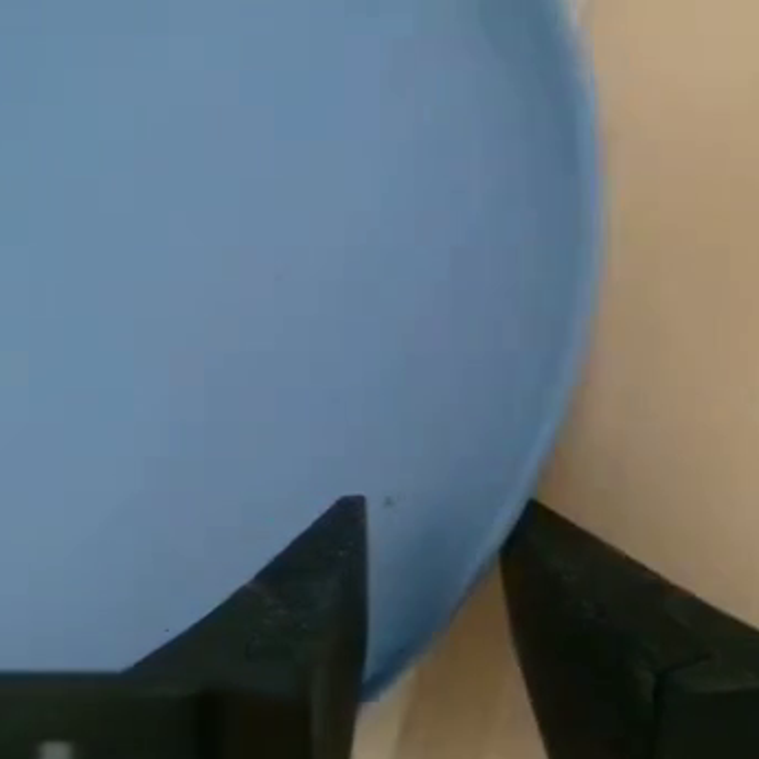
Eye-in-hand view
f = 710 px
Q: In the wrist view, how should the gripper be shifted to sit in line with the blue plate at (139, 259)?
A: left 6.2 centimeters, then up 3.0 centimeters
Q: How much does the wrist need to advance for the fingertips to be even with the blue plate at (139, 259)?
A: 5.7 centimeters
